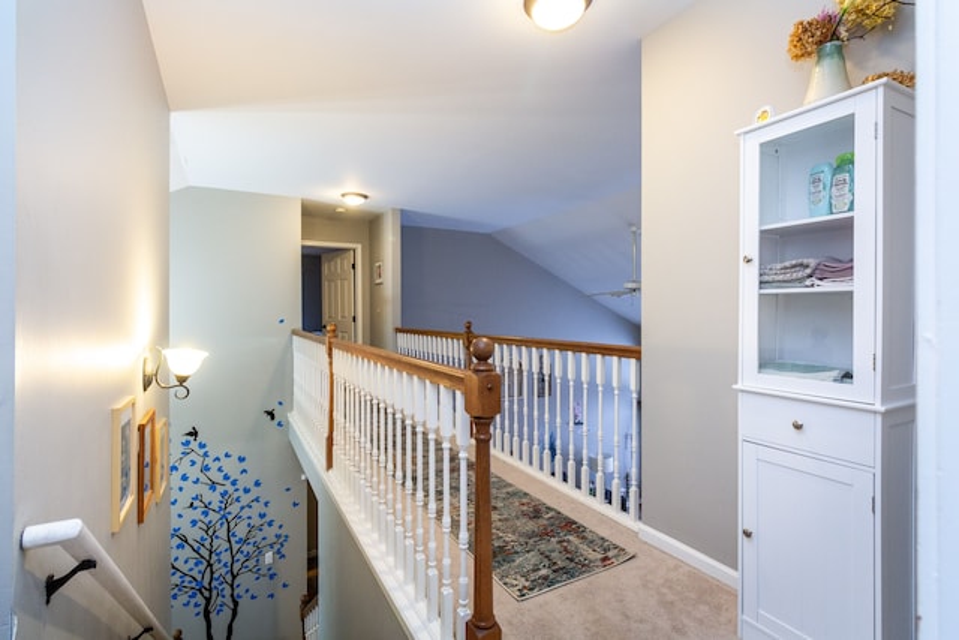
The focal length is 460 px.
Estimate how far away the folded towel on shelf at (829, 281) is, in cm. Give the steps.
Endpoints: (806, 282), (852, 282)
Actual span ≈ 14.2 cm
Span in pixels = 852 - 806 = 46 px
Distance from the camera = focal length * actual span / span in pixels = 460 * 14.2 / 46 = 142.0 cm
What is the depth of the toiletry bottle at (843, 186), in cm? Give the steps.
Endpoints: (842, 153), (841, 213)
Actual span ≈ 17.8 cm
Span in pixels = sqrt((842 - 841)^2 + (213 - 153)^2) = 60 px
Distance from the camera = focal length * actual span / span in pixels = 460 * 17.8 / 60 = 136.5 cm
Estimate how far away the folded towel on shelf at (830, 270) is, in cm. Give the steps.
Endpoints: (813, 270), (853, 269)
Actual span ≈ 12.1 cm
Span in pixels = sqrt((853 - 813)^2 + (270 - 269)^2) = 40 px
Distance from the camera = focal length * actual span / span in pixels = 460 * 12.1 / 40 = 139.2 cm
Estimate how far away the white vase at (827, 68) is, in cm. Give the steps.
Endpoints: (827, 41), (827, 98)
Actual span ≈ 17.6 cm
Span in pixels = 98 - 41 = 57 px
Distance from the camera = focal length * actual span / span in pixels = 460 * 17.6 / 57 = 142.0 cm
